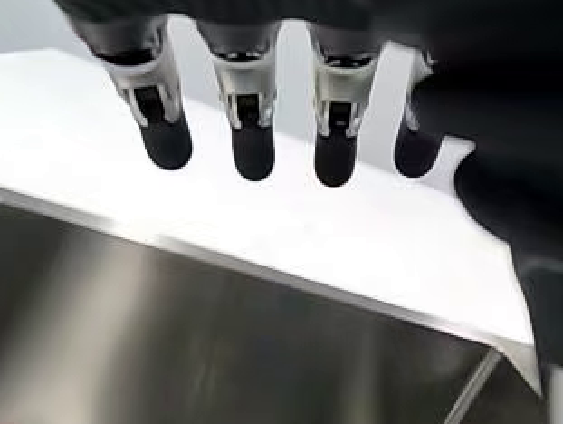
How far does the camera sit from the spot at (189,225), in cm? 59.5 centimetres
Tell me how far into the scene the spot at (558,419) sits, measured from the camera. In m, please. 0.062 metres
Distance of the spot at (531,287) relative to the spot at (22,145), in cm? 59.7 centimetres
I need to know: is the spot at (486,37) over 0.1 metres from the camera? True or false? false
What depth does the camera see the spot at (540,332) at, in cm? 6.0 centimetres
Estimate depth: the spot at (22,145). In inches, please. 23.1 inches
